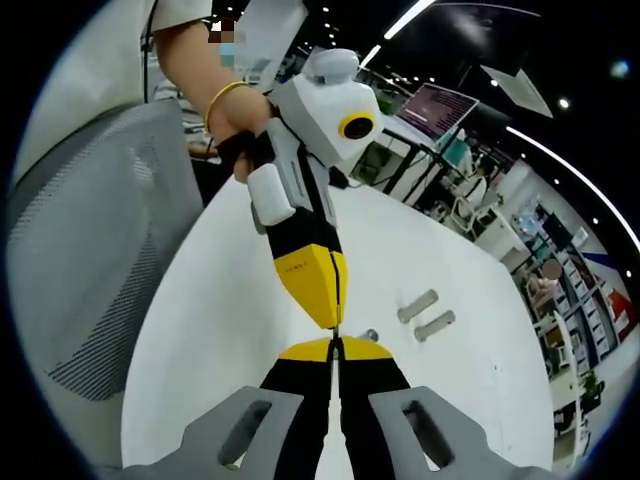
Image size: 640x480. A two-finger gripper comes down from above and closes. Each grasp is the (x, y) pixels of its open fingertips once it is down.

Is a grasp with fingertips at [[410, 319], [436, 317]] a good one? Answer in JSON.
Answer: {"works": false, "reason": "slips"}

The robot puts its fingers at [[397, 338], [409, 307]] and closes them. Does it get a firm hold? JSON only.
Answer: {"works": false, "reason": "misses"}

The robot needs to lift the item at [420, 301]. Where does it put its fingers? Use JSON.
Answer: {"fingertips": [[411, 293], [426, 317]]}

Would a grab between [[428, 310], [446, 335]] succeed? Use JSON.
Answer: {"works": true}

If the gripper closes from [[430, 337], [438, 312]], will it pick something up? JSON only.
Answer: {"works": true}

